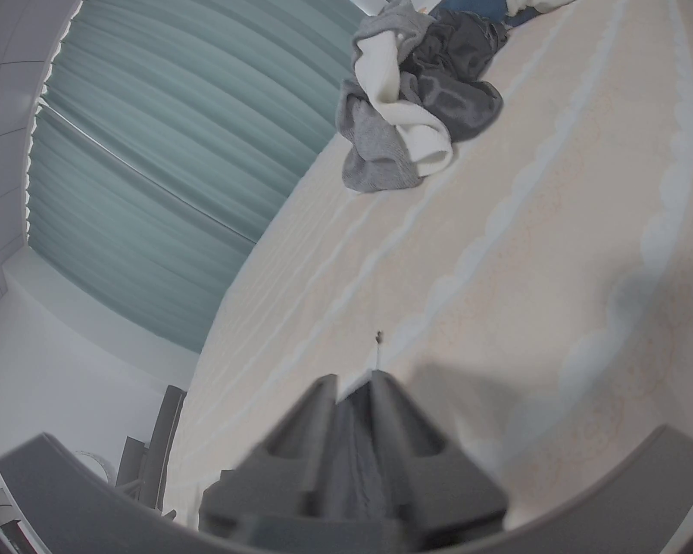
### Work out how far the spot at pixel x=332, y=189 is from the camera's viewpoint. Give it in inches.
16.7in, roughly.

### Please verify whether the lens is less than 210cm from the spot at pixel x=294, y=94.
yes

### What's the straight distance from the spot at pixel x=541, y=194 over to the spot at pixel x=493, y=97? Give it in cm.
Best guess: 12.4cm.

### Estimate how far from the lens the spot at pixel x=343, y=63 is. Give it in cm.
That's 100.3cm.

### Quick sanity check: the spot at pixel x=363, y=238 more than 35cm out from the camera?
no

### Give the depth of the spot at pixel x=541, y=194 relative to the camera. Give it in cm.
8.9cm, roughly.

